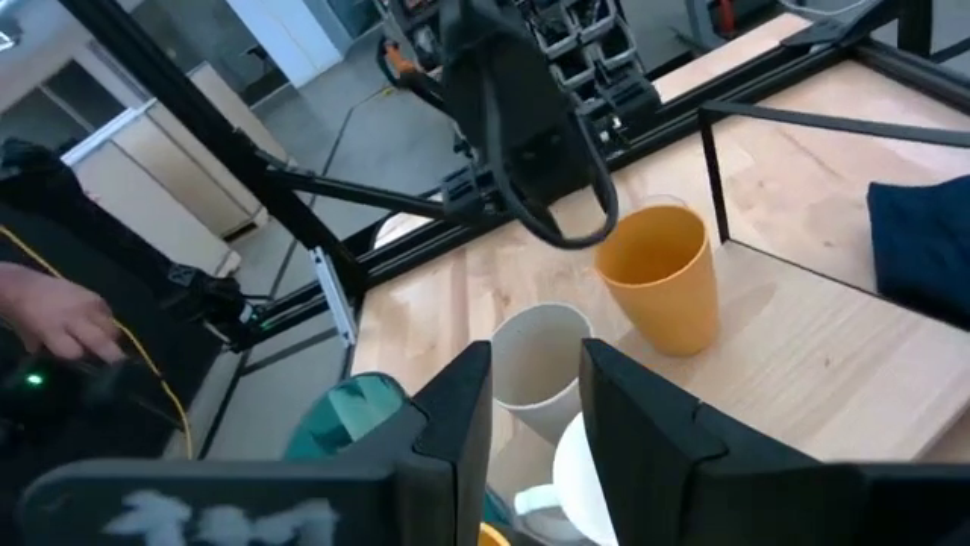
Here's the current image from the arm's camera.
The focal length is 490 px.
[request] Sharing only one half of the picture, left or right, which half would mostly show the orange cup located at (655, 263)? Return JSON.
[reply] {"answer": "right"}
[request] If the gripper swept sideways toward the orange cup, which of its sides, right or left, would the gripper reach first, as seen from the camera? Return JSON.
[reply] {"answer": "left"}
